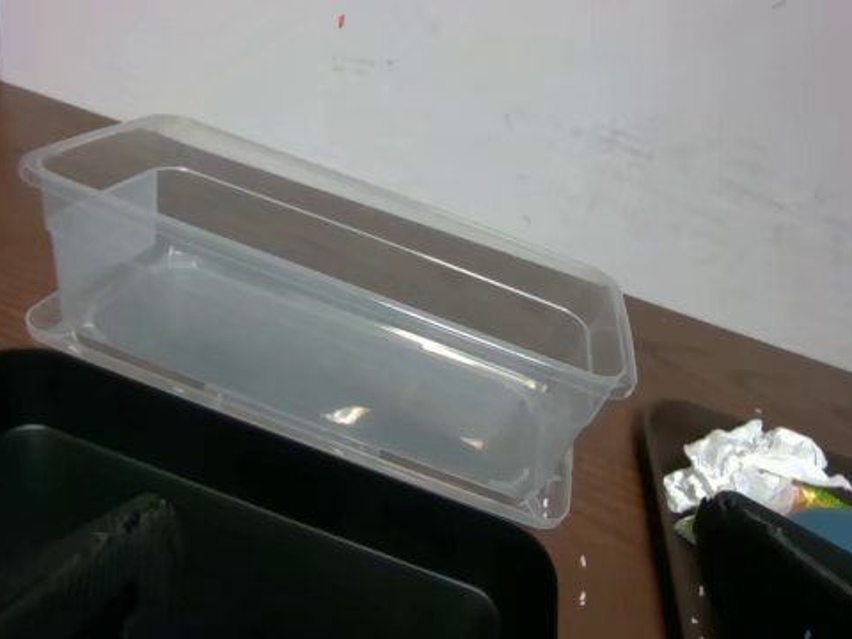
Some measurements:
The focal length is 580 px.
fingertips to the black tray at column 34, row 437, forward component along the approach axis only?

~148 mm

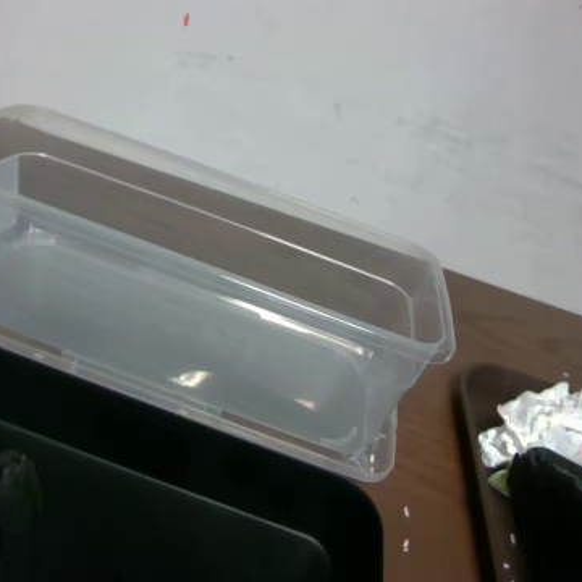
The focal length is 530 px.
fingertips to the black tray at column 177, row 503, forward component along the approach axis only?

~123 mm

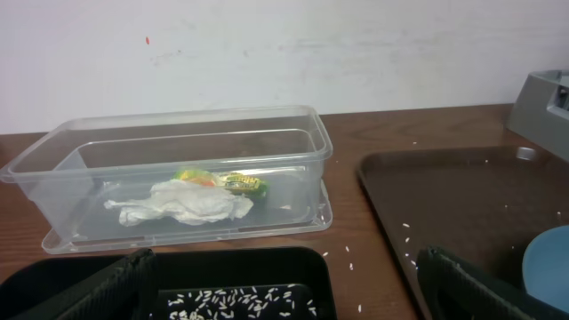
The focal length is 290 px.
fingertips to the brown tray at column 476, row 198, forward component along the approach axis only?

~236 mm

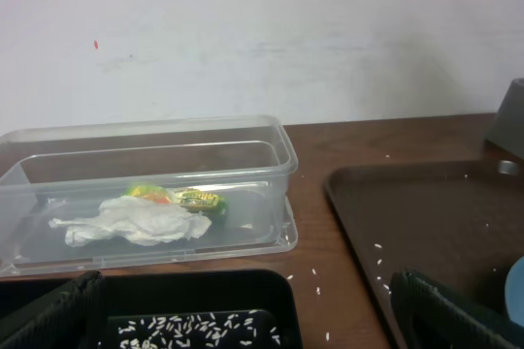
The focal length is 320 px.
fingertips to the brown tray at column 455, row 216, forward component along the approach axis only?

~236 mm

